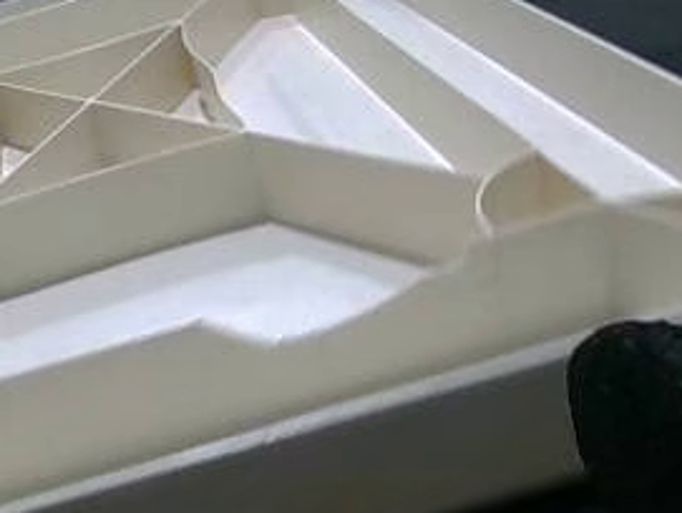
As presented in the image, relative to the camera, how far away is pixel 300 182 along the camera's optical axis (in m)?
0.323

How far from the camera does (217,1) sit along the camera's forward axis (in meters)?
0.521

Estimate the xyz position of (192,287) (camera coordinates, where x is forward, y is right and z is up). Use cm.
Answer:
(31.4, -4.7, -1.0)

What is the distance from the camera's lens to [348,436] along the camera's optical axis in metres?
0.199

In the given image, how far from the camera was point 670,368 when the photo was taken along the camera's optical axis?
90 millimetres

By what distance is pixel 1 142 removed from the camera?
0.446 m

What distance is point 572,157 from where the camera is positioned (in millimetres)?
328

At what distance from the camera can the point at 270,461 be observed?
19.8 cm

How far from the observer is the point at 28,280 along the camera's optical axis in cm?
33.1

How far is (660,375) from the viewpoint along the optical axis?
0.297ft

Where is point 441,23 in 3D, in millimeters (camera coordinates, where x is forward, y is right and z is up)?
(469, 42, 102)

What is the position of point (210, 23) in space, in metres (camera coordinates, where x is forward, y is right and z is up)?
(0.506, -0.066, 0.114)
